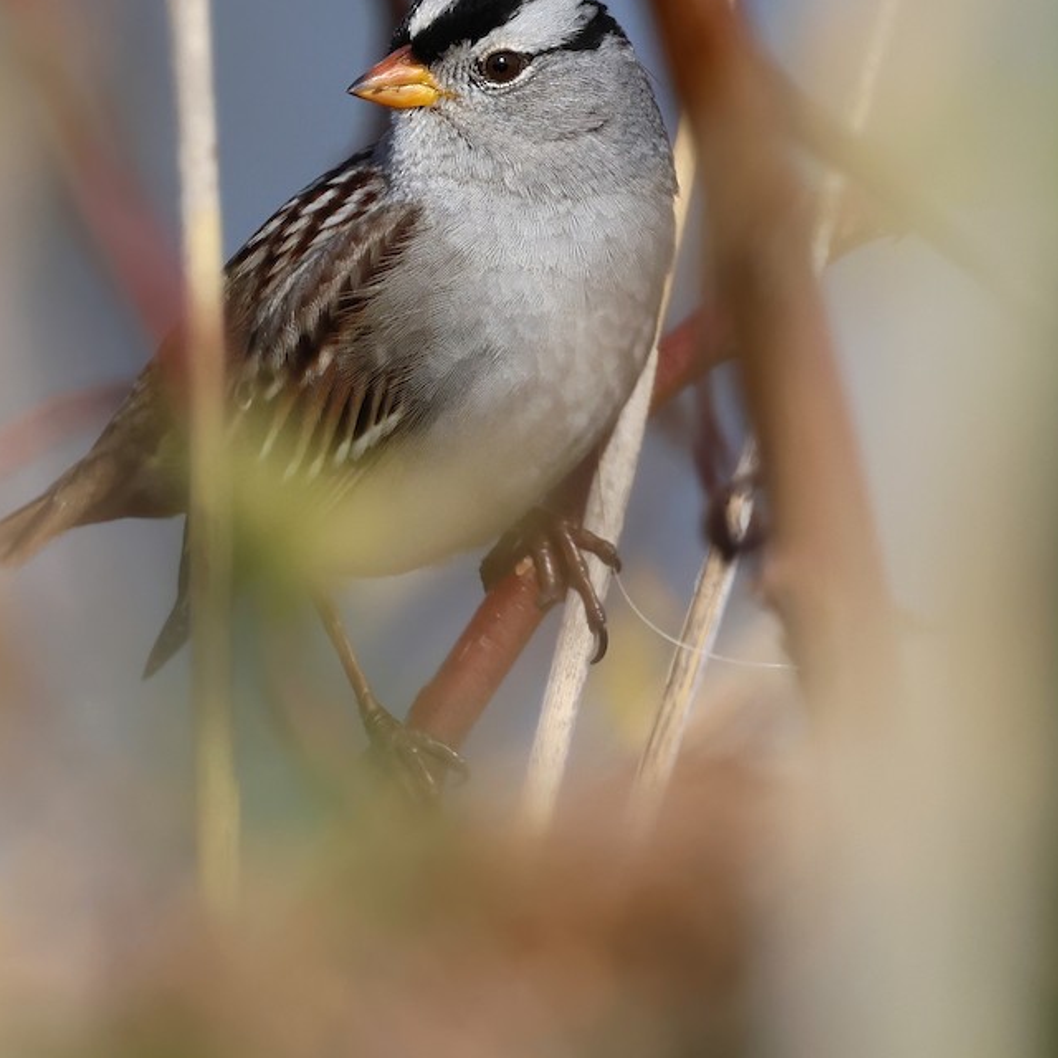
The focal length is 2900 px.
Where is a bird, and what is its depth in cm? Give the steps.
Position in the image: (424, 319)
Opposite edges: (149, 670), (614, 22)
Apparent size = sqrt((614 - 149)^2 + (670 - 22)^2) = 798 px
Physical size: about 12.5 cm
Distance from the camera = focal length * physical size / apparent size = 2900 * 12.5 / 798 = 45.4 cm
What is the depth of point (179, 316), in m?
0.28
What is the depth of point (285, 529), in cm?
25.8
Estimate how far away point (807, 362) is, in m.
0.23
